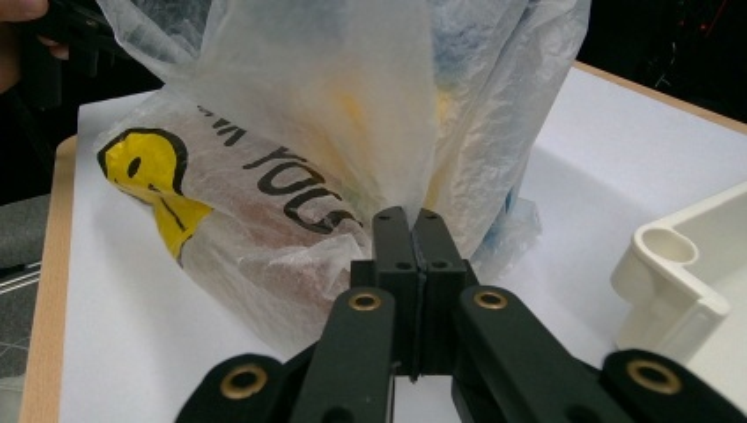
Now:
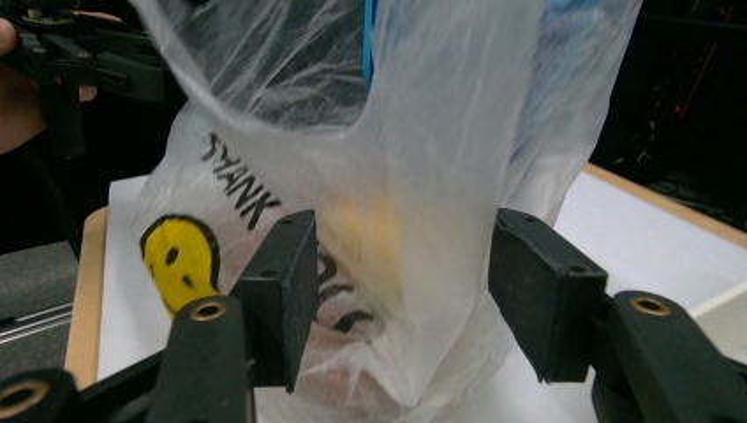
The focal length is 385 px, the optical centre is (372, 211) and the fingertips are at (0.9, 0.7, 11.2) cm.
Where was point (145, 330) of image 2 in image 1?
[117, 248]
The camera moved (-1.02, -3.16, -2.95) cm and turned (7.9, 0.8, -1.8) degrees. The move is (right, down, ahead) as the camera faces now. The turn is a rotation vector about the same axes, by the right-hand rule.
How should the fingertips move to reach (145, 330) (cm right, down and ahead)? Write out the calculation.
In image 1: (117, 248)
Lens distortion: small
Corrected for the turn = (117, 248) rotated by (-7.9, -0.8, 1.8) degrees = (102, 295)
Disparity in x = 102 - 145 = -43 px
Pixels from centre = 102 - 372 = -270 px
Depth = (focal length · move right - pixels from centre · move ahead) / disparity = (385 · (-1.02) - (-270) · (-2.95)) / (-43) = (-392.7 - 796.5) / (-43) = -1189.2 / (-43) = 27.7 cm
Right of the camera ≈ -16.6 cm
Down from the camera ≈ 8.7 cm
From the fingertips = (right, down, depth) - fingertips = (-16.6, 8.7, 27.7) - (0.9, 0.7, 11.2) = (-17.5, 8.0, 16.5) cm
Between the fingers? no
